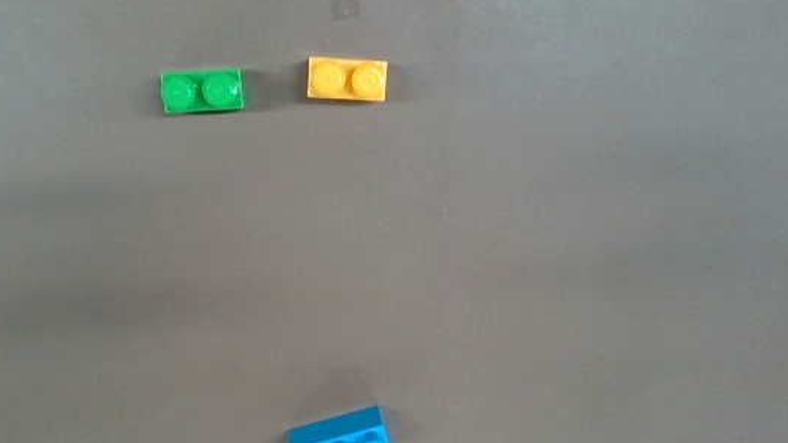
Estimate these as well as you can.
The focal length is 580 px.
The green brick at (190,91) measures 3 centimeters across.
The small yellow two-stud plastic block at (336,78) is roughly 3 centimeters across.
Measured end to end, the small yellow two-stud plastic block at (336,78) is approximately 6 centimeters.
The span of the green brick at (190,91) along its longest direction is 6 centimeters.
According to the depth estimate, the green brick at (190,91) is 44 centimeters from the camera.
